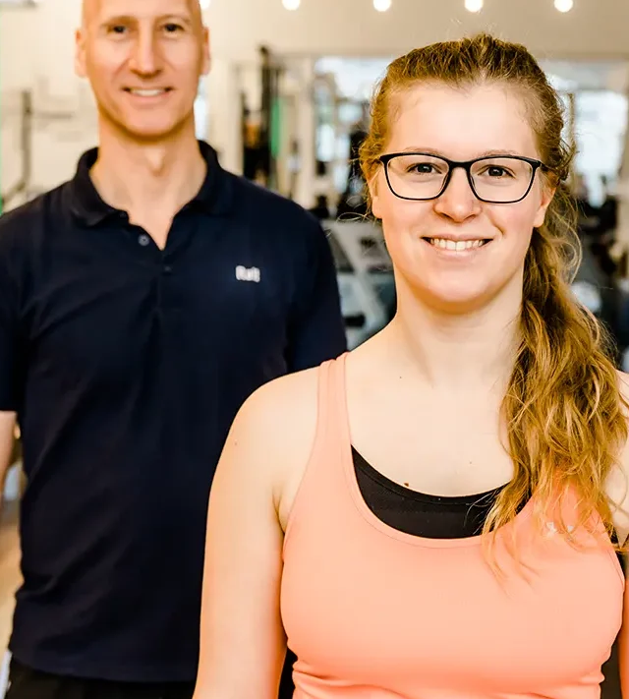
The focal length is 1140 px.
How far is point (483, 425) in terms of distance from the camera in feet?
3.58

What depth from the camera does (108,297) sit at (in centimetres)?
151

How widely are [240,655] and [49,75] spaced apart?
409 inches

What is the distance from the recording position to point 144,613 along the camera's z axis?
1.50 m

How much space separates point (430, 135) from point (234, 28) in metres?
10.1

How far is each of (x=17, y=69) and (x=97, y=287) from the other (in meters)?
10.0

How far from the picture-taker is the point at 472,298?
3.39 ft

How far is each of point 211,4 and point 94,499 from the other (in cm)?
977

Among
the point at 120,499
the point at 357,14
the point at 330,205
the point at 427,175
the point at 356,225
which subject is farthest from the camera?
the point at 357,14

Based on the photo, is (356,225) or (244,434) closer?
(244,434)

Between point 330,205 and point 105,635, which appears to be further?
point 330,205

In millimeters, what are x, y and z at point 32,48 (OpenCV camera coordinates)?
(-2650, -2831, 10818)

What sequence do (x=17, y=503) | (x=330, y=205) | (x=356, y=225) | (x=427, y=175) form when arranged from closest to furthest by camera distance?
(x=427, y=175) < (x=17, y=503) < (x=356, y=225) < (x=330, y=205)

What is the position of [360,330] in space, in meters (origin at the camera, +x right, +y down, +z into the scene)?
(0.21, -0.08, 5.14)

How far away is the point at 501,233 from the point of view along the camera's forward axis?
1018 mm

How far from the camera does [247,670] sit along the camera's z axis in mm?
1115

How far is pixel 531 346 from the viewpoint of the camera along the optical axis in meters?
1.12

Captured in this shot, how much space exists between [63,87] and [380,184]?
10261 mm

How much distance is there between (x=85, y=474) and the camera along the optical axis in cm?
150

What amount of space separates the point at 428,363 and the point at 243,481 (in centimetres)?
21

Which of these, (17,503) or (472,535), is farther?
(17,503)

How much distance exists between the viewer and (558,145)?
1.09m

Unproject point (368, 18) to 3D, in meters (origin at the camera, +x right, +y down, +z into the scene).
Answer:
(0.50, -3.10, 10.69)
